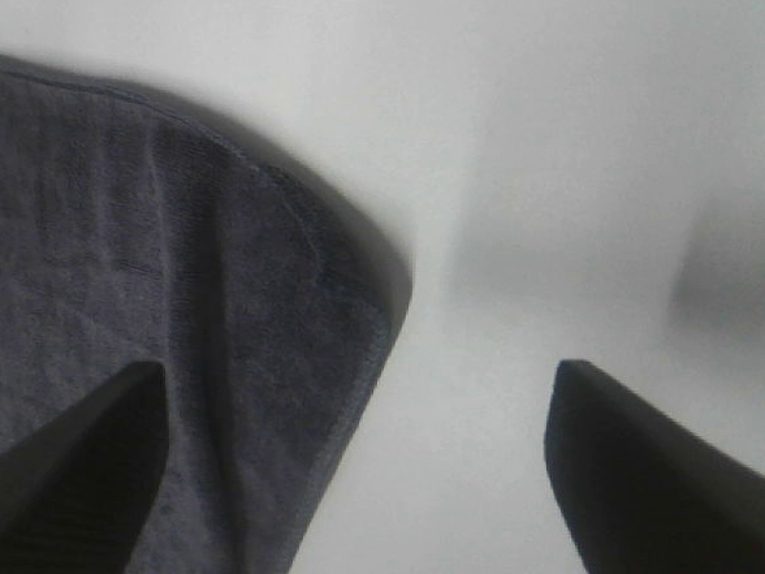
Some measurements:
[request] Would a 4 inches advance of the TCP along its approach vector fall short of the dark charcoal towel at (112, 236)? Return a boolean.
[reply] true
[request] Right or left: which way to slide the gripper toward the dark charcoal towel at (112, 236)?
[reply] left
